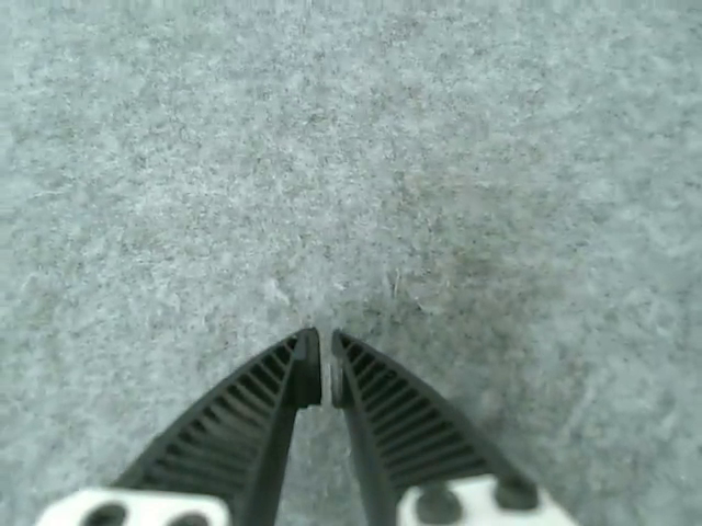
<question>Does the spot at (48,267) lie beyond 10 centimeters of the camera?</question>
<answer>Yes</answer>
<question>How far does the camera sit from the spot at (325,224)?</question>
<answer>Approximately 18.4 centimeters</answer>
<question>Q: distance between the spot at (325,224) and the spot at (511,132)?</question>
<answer>Approximately 8.5 centimeters</answer>
<question>farther from camera: the spot at (602,242) than the spot at (87,15)?</question>
<answer>No</answer>
